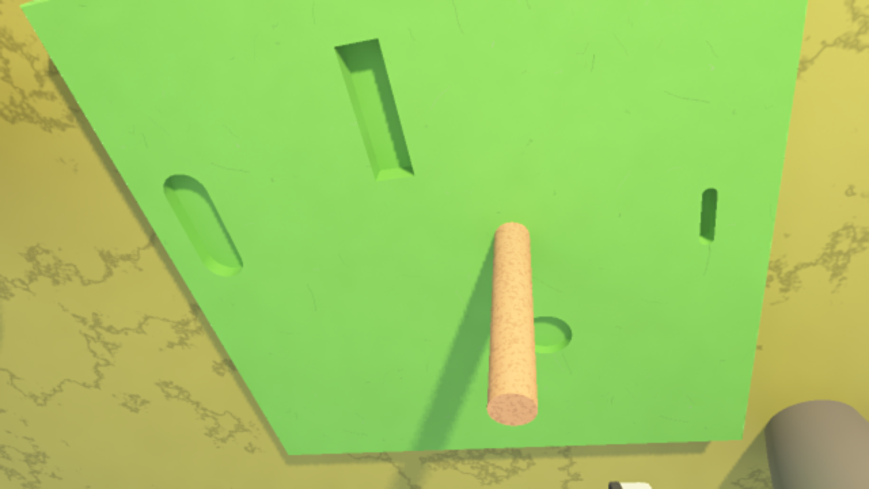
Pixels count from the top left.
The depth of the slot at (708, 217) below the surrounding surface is 0.5 centimetres.
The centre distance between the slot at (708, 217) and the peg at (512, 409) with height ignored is 5.8 centimetres.
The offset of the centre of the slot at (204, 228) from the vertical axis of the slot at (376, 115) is 7.5 centimetres.
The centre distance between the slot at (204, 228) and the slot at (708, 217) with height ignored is 15.9 centimetres.
